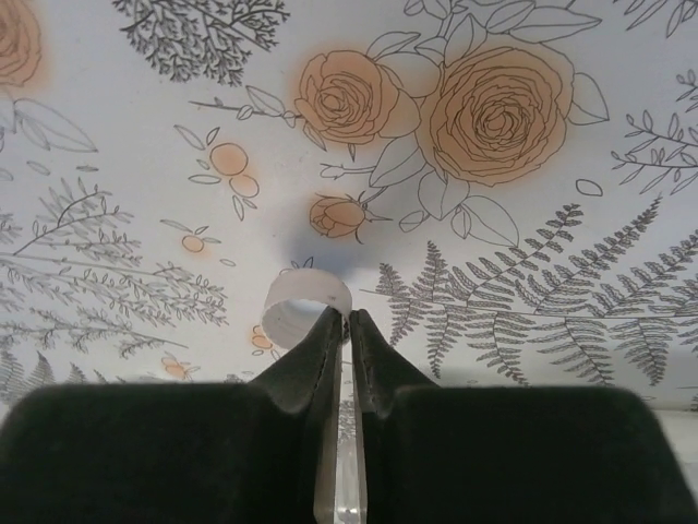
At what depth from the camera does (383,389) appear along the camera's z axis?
78 mm

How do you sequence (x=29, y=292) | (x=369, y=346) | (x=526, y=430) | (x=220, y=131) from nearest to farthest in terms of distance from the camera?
1. (x=526, y=430)
2. (x=369, y=346)
3. (x=220, y=131)
4. (x=29, y=292)

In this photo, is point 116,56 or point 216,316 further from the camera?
point 216,316

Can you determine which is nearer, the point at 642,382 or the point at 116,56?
the point at 116,56

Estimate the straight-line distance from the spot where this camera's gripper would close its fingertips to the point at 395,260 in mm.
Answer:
26

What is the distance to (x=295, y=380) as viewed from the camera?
0.272ft

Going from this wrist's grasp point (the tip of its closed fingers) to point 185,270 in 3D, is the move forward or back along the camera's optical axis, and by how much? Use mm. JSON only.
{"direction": "forward", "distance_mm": 23}

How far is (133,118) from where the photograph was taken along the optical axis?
5.16 inches

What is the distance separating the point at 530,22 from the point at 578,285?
0.09 meters

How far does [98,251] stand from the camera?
172 millimetres

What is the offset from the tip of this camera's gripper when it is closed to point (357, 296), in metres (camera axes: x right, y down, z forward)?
(0.004, -0.005, 0.019)

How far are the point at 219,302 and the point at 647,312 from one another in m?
0.17

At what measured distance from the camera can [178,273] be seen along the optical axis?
6.86 inches

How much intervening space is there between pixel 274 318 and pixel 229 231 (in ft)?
0.12

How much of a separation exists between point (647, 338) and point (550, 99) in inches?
4.20

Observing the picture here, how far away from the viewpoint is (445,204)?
5.35 inches

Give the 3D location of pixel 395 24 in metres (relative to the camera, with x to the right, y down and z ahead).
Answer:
(0.011, -0.058, 0.104)

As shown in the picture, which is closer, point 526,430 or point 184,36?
point 526,430

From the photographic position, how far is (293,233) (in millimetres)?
152

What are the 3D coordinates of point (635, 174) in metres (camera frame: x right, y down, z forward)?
(0.081, -0.024, 0.120)

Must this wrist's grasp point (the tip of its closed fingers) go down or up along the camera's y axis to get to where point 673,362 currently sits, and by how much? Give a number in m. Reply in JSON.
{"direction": "down", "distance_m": 0.021}

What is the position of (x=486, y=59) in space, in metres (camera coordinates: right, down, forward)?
(0.034, -0.050, 0.107)

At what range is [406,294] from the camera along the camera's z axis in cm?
16.4

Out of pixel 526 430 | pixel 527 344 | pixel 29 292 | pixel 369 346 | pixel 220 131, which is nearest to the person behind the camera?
pixel 526 430

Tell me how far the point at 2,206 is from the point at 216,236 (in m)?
0.09

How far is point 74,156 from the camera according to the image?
14.3 cm
